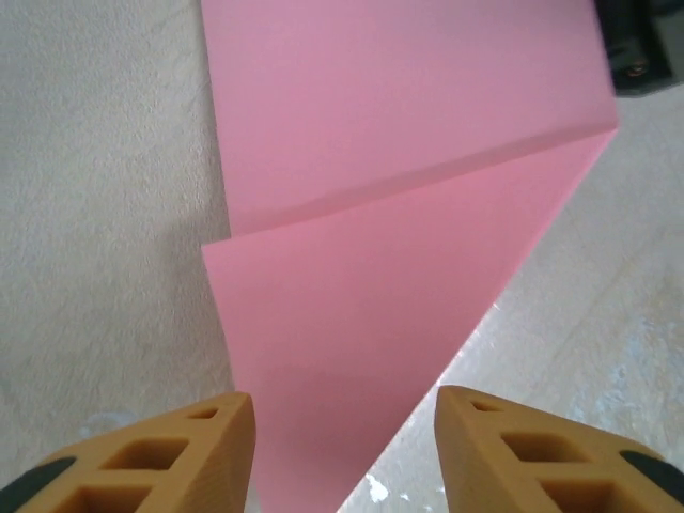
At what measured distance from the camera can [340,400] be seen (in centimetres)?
11.7

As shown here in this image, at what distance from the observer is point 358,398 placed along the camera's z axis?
0.117 m

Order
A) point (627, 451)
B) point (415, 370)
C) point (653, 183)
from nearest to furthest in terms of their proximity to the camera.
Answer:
point (627, 451) → point (415, 370) → point (653, 183)

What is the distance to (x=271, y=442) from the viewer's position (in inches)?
4.73

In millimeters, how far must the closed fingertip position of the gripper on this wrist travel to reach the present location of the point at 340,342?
24

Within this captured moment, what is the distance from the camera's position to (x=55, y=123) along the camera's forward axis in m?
0.124

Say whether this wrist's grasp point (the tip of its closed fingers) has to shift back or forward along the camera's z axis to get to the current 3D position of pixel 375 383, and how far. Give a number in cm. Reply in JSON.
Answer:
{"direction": "forward", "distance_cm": 2.3}

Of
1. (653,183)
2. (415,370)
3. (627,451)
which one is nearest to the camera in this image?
(627,451)

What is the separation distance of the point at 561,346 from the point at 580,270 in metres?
0.031

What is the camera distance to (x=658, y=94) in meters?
0.179

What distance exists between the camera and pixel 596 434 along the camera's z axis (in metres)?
0.068

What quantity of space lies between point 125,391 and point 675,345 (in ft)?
0.703

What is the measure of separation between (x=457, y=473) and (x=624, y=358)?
0.131m

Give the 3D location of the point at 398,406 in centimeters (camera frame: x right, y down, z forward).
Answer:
(1.7, 4.3, 11.8)

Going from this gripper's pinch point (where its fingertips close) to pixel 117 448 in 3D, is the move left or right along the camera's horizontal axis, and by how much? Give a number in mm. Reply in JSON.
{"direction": "left", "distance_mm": 37}

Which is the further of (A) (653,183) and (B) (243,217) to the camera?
(A) (653,183)

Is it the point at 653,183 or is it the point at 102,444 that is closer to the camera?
the point at 102,444

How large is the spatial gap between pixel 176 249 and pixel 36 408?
6.0 centimetres

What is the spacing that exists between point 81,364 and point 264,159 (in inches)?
3.30

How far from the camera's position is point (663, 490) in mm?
54

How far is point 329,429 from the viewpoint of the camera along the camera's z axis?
0.117 m

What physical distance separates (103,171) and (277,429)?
0.306 feet

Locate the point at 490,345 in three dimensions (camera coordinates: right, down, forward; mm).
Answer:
(57, 34, 155)

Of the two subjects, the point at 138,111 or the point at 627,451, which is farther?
the point at 138,111

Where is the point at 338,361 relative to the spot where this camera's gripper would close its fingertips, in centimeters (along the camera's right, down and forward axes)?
(-0.1, -0.4, 2.3)

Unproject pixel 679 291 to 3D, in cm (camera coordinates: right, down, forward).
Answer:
(14.7, 1.6, 17.8)

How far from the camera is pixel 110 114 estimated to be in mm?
128
